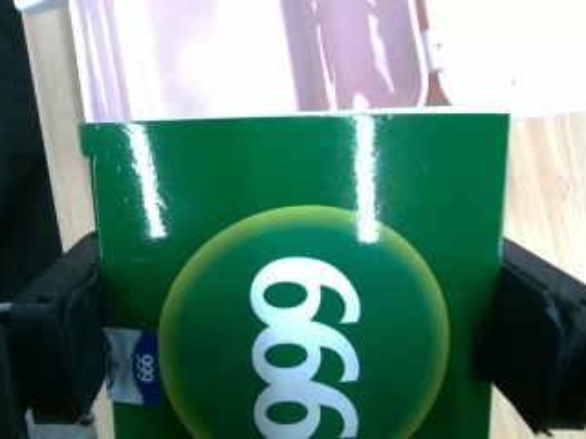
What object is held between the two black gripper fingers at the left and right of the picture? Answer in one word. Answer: Box
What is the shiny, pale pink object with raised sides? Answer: A plastic container
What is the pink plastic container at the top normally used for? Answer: Holding or storing things
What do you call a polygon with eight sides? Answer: An octagon
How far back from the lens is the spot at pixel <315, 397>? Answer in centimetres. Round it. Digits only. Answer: 8
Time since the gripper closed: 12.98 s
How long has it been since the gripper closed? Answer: It has been 12.98 seconds since the gripper closed.
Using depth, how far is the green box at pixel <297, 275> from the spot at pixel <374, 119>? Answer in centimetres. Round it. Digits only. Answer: 3
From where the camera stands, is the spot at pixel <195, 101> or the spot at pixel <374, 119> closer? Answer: spot at pixel <374, 119>
